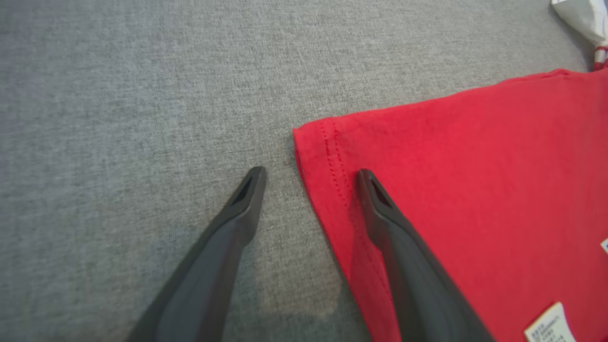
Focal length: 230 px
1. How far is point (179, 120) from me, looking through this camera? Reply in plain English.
I'd say 3.6 inches.
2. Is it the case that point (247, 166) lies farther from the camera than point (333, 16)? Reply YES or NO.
NO
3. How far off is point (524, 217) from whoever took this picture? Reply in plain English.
Estimated at 4.3 inches.
